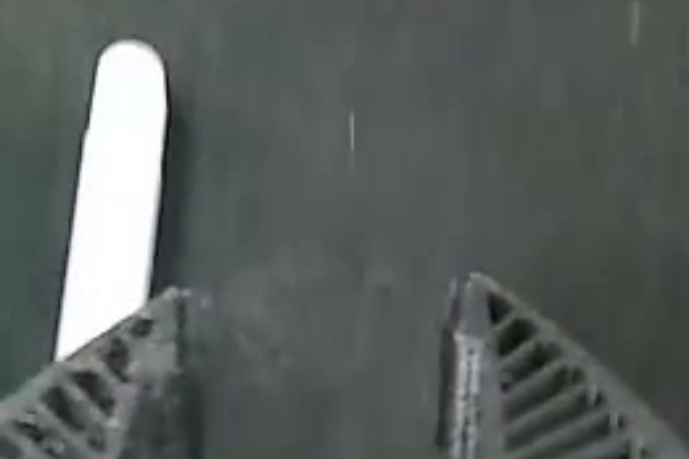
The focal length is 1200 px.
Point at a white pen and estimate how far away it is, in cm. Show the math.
Position in the image: (117, 196)
Edges: (76, 196), (160, 206)
Span in pixels = √((160 - 76)² + (206 - 196)²) = 85 px
True span ≈ 1.5 cm
Depth = focal length · true span / span in pixels = 1200 · 1.5 / 85 = 21.2 cm
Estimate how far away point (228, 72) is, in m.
0.206
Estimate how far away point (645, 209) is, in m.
0.192
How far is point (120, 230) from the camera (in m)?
0.193
